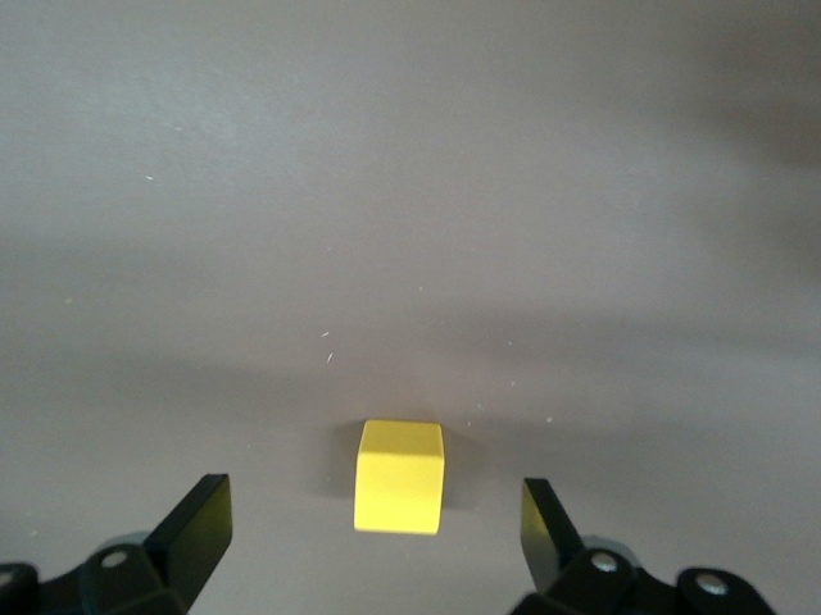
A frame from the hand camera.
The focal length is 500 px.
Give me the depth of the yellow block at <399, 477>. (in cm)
About 28.0 centimetres.
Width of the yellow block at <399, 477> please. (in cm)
I'd put it at 5.0 centimetres.
